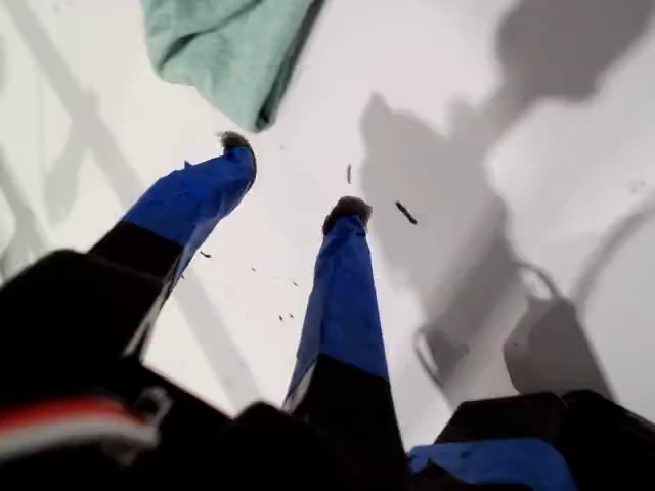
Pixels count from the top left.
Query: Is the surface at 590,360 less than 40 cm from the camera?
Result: Yep.
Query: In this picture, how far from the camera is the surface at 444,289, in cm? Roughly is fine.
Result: Looks like 26 cm.
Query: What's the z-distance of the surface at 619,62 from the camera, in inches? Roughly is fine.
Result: The depth is 8 in.
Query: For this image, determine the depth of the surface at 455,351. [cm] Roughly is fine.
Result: I'd estimate 26 cm.
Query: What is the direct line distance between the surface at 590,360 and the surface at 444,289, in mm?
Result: My estimate is 72 mm.
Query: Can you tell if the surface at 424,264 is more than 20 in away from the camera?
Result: Nope.
